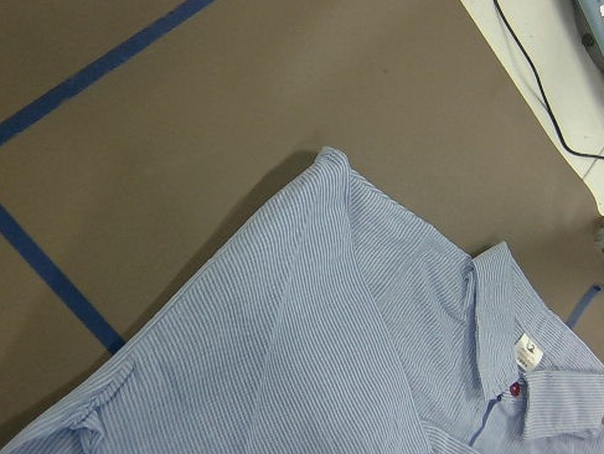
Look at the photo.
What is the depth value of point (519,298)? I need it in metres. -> 0.486 m
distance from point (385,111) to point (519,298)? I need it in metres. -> 0.191 m
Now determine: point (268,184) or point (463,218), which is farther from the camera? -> Point (463,218)
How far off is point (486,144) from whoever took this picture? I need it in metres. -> 0.499 m
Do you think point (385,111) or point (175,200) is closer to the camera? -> Point (175,200)
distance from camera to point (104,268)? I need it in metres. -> 0.323 m
